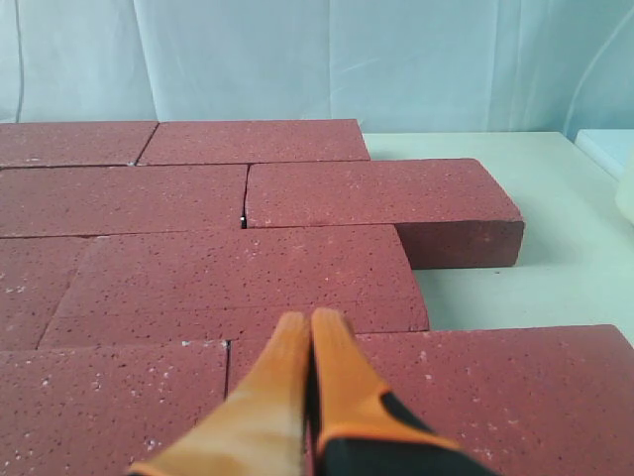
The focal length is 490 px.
[request] What depth does the camera see point (240, 33) at in millimetres? Answer in JSON.
[reply] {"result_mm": 642}
[request] Determine whether the front-row bricks @ (495, 388) is positioned at a distance of less than 600 millimetres from the camera. Answer in JSON.
[reply] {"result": true}
